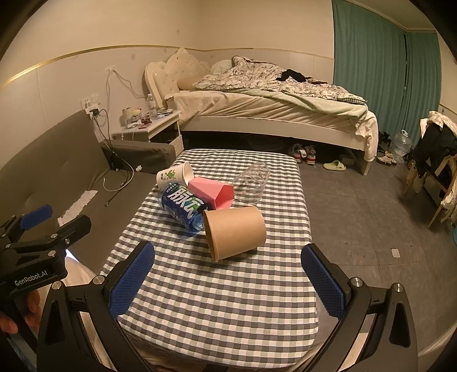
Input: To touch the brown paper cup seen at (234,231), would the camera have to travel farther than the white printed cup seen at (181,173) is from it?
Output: no
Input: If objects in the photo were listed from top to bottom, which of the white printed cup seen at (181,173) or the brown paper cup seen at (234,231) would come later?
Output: the brown paper cup
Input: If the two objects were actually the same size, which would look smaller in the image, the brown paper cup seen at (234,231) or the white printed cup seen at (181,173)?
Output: the white printed cup
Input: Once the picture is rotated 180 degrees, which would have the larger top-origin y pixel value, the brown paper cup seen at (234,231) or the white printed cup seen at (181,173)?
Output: the white printed cup
